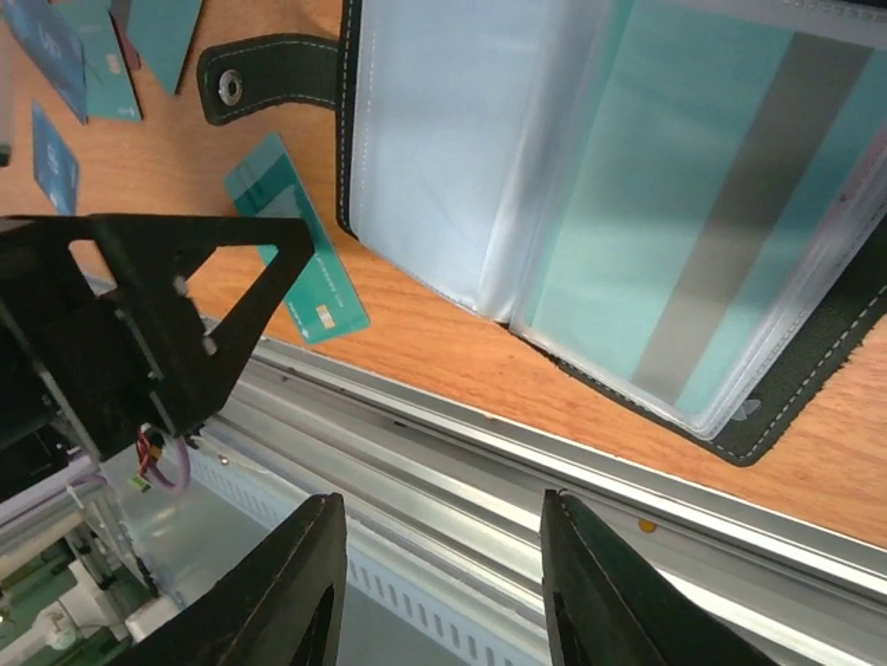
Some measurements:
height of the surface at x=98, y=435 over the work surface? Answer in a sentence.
Relative to the work surface, the height of the surface at x=98, y=435 is 10.2 centimetres.

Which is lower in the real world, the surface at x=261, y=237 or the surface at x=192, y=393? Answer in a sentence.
Of the surface at x=261, y=237 and the surface at x=192, y=393, the surface at x=261, y=237 is lower.

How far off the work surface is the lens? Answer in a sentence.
The lens's height over the work surface is 13.5 centimetres.

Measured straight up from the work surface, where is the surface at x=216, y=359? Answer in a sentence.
Measured up from the work surface, the surface at x=216, y=359 is at 6.3 centimetres.

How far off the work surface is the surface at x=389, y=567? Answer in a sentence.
Relative to the work surface, the height of the surface at x=389, y=567 is 0.0 centimetres.

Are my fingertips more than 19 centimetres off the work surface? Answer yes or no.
no

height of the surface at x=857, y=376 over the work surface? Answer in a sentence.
Measured up from the work surface, the surface at x=857, y=376 is at 0.0 centimetres.

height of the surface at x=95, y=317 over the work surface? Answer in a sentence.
The surface at x=95, y=317 is 8.9 centimetres above the work surface.

